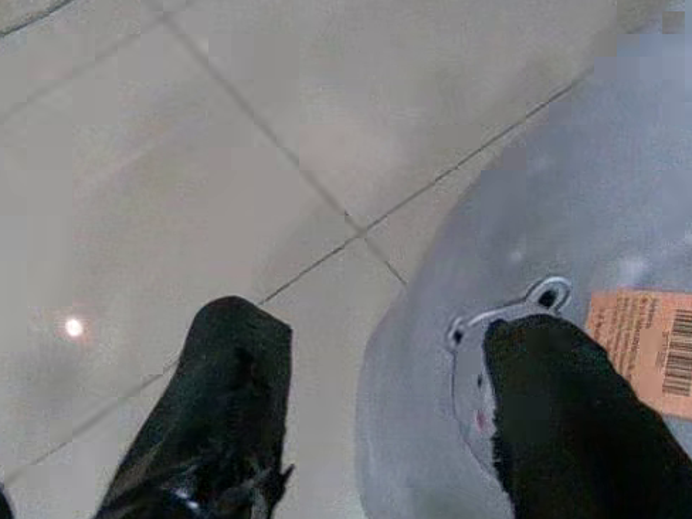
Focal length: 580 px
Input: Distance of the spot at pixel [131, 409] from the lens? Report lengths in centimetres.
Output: 61.6
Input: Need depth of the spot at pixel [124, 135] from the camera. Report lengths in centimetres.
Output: 81.8
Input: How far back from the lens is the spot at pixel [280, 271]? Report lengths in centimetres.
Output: 65.9
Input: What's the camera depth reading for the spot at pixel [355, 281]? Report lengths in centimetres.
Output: 63.1
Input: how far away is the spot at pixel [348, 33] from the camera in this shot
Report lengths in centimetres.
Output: 82.0
